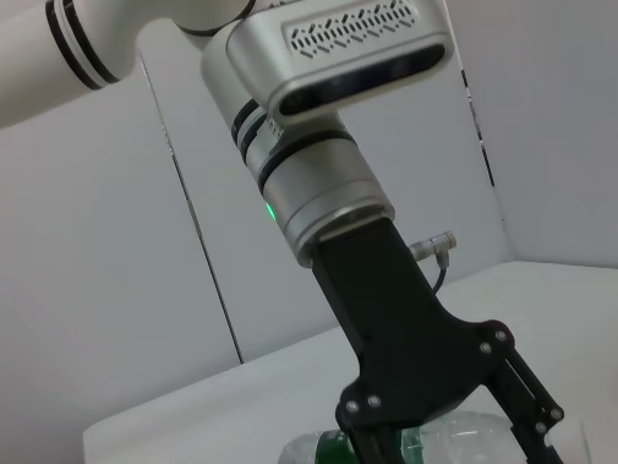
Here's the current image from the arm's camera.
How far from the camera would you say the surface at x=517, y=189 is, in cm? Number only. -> 95.8
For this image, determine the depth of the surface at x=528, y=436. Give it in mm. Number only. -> 330
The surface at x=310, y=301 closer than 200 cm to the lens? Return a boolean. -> true
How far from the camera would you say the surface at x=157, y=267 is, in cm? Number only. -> 88.5
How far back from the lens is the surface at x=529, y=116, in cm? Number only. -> 88.4
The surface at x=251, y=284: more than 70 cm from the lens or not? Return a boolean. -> true
